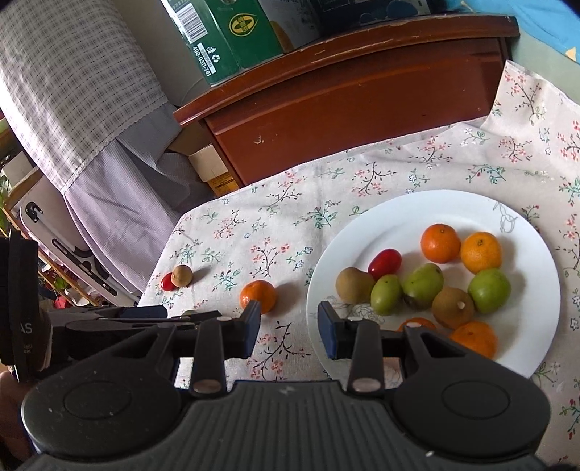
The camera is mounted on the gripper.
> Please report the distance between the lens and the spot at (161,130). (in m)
0.536 meters
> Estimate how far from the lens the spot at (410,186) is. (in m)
0.272 meters
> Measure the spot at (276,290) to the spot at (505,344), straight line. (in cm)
20.2 centimeters
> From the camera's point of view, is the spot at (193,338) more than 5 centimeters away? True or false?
true
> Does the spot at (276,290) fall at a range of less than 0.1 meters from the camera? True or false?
false
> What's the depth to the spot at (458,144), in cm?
27.9 centimeters
